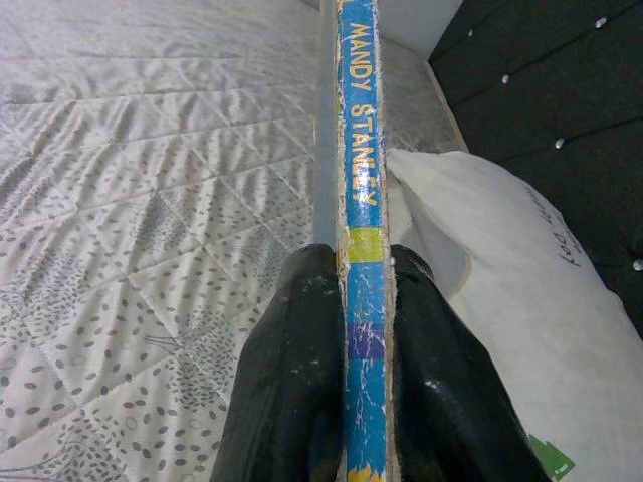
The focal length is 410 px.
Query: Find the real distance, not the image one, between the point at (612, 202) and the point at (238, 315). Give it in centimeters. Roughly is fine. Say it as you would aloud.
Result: fifty-nine centimetres
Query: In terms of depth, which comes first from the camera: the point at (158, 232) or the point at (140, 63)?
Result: the point at (158, 232)
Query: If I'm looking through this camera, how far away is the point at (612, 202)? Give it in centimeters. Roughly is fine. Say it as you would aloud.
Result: sixty-three centimetres
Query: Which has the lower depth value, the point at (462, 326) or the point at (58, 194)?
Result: the point at (462, 326)
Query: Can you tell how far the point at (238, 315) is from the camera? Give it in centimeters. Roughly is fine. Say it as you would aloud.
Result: forty-five centimetres
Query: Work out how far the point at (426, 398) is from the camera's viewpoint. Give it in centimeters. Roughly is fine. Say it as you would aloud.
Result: six centimetres
